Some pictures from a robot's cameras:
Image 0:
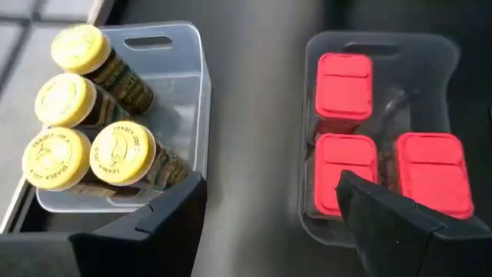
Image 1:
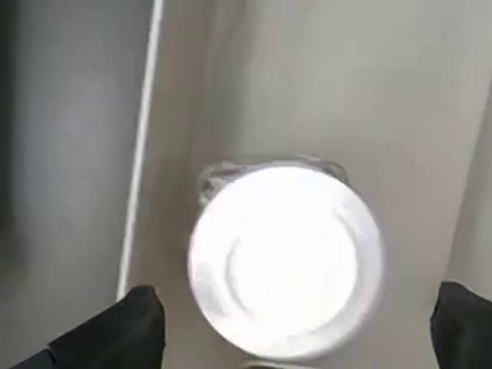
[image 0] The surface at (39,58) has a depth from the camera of 36.6 cm.
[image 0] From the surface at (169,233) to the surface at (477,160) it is 33.9 cm.
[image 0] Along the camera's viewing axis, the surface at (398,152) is 19.7 cm out.
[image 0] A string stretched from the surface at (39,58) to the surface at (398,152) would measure 48.1 cm.
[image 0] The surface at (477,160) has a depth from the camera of 27.0 cm.
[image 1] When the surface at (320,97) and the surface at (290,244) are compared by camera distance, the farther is the surface at (320,97).
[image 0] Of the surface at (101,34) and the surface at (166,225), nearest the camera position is the surface at (166,225).
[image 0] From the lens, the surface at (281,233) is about 26.3 cm away.
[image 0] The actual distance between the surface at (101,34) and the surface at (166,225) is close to 23.6 cm.
